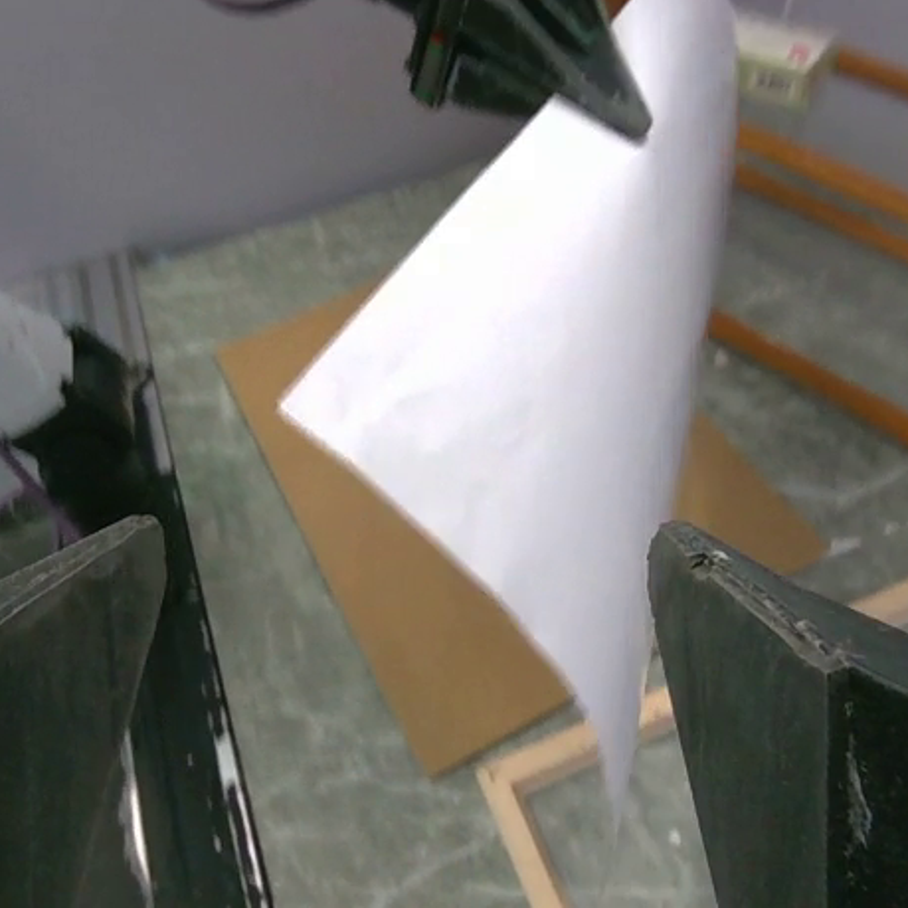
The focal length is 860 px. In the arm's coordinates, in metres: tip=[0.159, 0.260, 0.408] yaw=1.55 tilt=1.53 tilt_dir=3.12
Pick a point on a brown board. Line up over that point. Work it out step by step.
Brown board: at (467, 681)
Spot straight below the gripper: below the picture
Gap right in the picture ~ -0.015 m
Gap up in the picture ~ 0.134 m
Picture right, in the arm's axes = (cos(yaw), sin(yaw)) = (cos(1.55), sin(1.55)) = (0.021, 1.000)
Picture up, in the arm's axes = (-sin(yaw), cos(yaw)) = (-1.000, 0.021)
Move = gap right * picture right + gap up * picture up = -0.015 * (0.021, 1.000) + 0.134 * (-1.000, 0.021) = (-0.134, -0.012) m
Target = tip + move = (0.159, 0.260) + (-0.134, -0.012) = (0.025, 0.248) m
Distance to move = sqrt((-0.134)**2 + (-0.012)**2) = 0.135 m
Lined up to begin with (within 0.02 m)? 0.135 >= 0.02, so no
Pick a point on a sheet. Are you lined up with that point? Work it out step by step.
Sheet: at (495, 392)
Spot straight below the gripper: below the picture
Gap right in the picture ~ 0.016 m
Gap up in the picture ~ 0.078 m
Picture right, in the arm's axes = (cos(yaw), sin(yaw)) = (cos(1.55), sin(1.55)) = (0.021, 1.000)
Picture up, in the arm's axes = (-sin(yaw), cos(yaw)) = (-1.000, 0.021)
Move = gap right * picture right + gap up * picture up = 0.016 * (0.021, 1.000) + 0.078 * (-1.000, 0.021) = (-0.078, 0.018) m
Target = tip + move = (0.159, 0.260) + (-0.078, 0.018) = (0.081, 0.278) m
Distance to move = sqrt((-0.078)**2 + 0.018**2) = 0.080 m
Lined up (within 0.02 m)? 0.080 >= 0.02, so no
